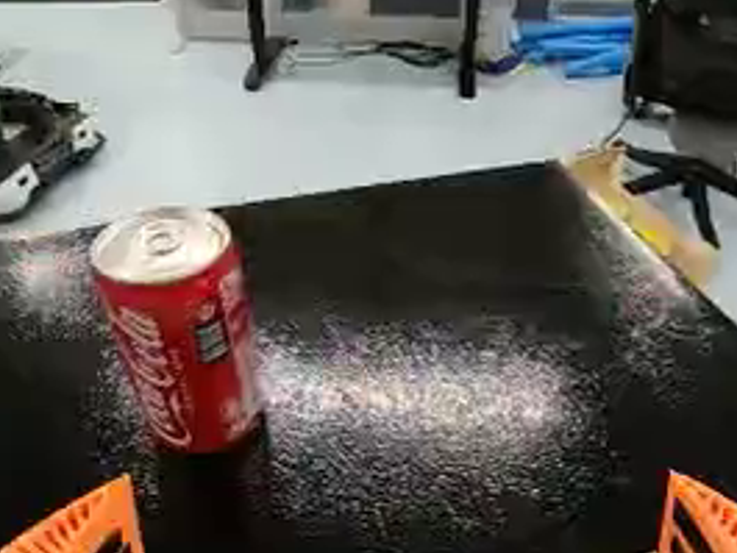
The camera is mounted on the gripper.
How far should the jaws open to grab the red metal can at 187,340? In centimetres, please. 5.5
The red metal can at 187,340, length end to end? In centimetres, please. 11.4
